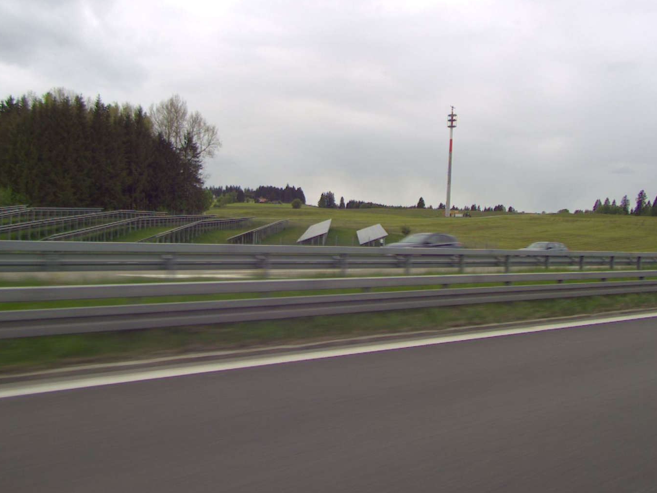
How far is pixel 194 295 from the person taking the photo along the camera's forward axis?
7575 millimetres

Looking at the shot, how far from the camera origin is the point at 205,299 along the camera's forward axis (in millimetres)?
6465

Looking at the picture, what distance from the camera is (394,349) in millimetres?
6959

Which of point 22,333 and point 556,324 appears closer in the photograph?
point 22,333

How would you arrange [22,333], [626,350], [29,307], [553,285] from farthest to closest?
[553,285]
[626,350]
[29,307]
[22,333]

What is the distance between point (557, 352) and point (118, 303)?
6307mm

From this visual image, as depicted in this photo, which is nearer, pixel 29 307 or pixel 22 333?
pixel 22 333

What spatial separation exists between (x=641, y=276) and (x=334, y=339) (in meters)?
11.2

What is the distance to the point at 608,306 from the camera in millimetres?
12098

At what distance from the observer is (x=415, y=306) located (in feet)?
29.3

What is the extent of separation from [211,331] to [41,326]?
82.2 inches

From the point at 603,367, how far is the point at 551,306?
15.4 feet

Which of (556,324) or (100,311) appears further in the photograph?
(556,324)

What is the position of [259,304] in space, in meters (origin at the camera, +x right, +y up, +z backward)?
(-1.01, -0.81, -6.89)

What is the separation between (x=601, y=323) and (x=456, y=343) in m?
4.31

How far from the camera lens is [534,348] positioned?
7.40m

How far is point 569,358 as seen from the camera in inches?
268

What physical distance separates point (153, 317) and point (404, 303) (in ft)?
14.4

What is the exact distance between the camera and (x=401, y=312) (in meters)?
8.66

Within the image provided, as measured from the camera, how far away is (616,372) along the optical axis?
241 inches

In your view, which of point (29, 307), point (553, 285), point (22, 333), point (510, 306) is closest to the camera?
point (22, 333)

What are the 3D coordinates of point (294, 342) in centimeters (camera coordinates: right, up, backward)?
(-51, -132, -687)

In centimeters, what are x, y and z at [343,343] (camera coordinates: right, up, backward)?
(21, -142, -729)
